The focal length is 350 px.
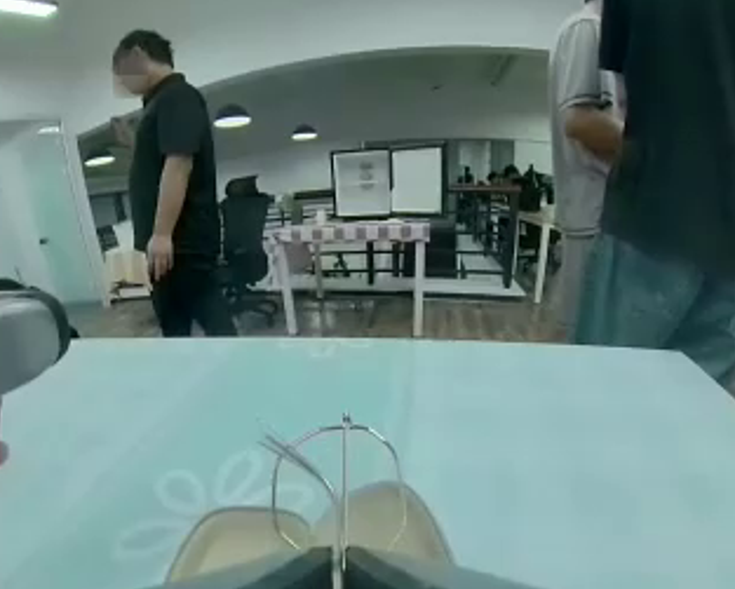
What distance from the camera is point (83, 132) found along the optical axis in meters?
3.25

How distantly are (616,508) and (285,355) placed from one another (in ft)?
1.36

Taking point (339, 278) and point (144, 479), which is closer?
point (144, 479)

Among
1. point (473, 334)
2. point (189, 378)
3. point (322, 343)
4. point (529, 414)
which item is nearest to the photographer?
point (529, 414)

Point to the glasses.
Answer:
[341, 454]

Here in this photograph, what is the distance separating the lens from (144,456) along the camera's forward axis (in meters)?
0.28

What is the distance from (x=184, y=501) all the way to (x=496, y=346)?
1.379 feet

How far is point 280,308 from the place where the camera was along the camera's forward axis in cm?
300.1

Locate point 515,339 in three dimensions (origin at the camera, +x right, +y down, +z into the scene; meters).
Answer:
(0.976, 0.265, 2.260)

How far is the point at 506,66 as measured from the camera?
4.81 meters

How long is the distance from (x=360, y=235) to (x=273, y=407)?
1808mm

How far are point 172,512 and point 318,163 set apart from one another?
5774mm

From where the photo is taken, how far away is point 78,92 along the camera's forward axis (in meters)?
3.11

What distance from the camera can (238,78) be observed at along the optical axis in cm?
299.0

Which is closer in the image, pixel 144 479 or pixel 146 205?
pixel 144 479

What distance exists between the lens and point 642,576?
0.511 feet

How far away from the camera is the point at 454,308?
9.196ft

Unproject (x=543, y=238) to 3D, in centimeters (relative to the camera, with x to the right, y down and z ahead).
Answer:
(139.5, -48.6, 276.6)
